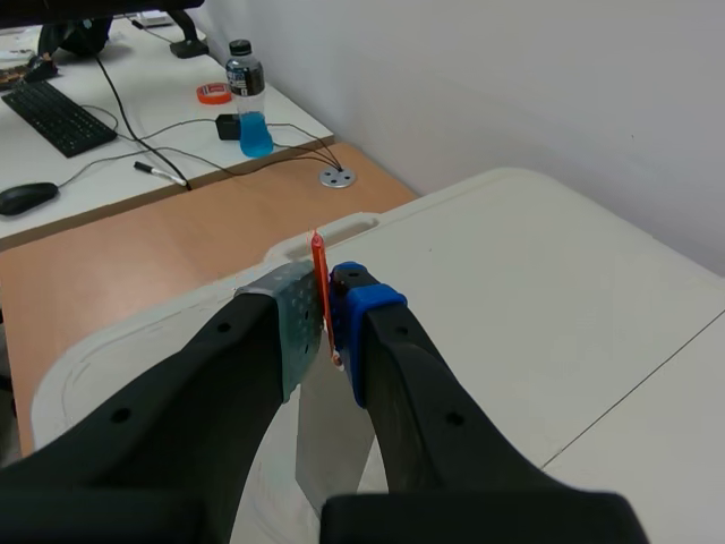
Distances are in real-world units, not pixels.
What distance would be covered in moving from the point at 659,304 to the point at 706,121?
0.20 metres

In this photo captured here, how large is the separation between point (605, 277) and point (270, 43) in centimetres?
103.3

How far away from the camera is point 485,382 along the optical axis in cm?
33.4

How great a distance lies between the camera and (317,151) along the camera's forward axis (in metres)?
0.98

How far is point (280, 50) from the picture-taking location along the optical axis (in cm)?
109.4

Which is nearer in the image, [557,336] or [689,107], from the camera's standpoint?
[557,336]

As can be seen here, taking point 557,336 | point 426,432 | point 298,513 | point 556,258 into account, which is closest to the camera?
point 426,432

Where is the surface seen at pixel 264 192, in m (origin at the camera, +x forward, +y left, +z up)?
(0.871, 0.205, 0.152)

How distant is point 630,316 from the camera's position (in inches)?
14.95

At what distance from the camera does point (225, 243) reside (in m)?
0.76

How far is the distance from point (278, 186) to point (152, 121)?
1.339 feet

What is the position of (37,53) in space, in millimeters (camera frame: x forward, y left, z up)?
(1253, 949, 618)

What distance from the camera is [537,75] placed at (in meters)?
0.56

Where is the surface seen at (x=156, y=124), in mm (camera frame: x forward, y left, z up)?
(1032, 498, 342)

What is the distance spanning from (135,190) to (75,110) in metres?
0.40

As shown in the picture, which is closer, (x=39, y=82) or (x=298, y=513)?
(x=298, y=513)

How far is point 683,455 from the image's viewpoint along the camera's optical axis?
0.967 ft

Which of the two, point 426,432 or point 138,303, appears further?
point 138,303

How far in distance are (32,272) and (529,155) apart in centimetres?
78.9

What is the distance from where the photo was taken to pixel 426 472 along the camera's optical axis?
6.0 centimetres

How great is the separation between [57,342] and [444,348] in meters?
0.56

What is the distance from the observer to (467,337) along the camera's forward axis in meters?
0.36

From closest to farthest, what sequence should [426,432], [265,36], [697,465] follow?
[426,432] → [697,465] → [265,36]
